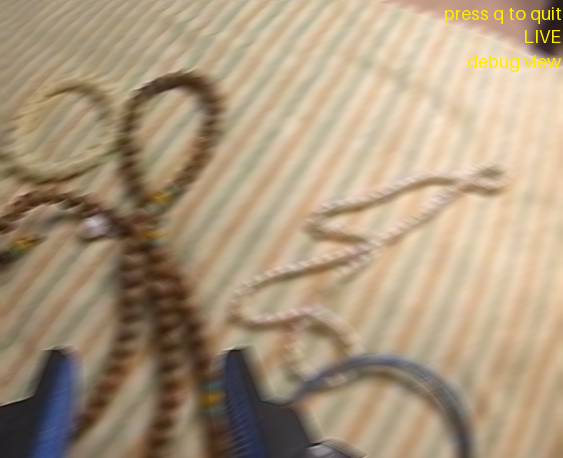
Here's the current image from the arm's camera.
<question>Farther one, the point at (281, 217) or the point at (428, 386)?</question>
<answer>The more distant is the point at (281, 217).</answer>
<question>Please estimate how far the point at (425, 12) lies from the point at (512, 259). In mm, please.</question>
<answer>It comes to 145 millimetres.</answer>
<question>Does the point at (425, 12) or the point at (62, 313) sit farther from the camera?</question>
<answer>The farther one is the point at (425, 12).</answer>
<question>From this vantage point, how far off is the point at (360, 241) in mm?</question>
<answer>187 millimetres, roughly.</answer>
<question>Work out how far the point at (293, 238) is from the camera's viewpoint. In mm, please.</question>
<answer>187 millimetres from the camera.</answer>
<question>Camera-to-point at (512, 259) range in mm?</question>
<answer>186 millimetres or so.</answer>
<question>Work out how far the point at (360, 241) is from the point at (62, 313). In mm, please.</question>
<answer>Straight line: 114 millimetres.</answer>
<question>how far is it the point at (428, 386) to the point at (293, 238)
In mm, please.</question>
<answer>About 73 millimetres, straight-line.</answer>
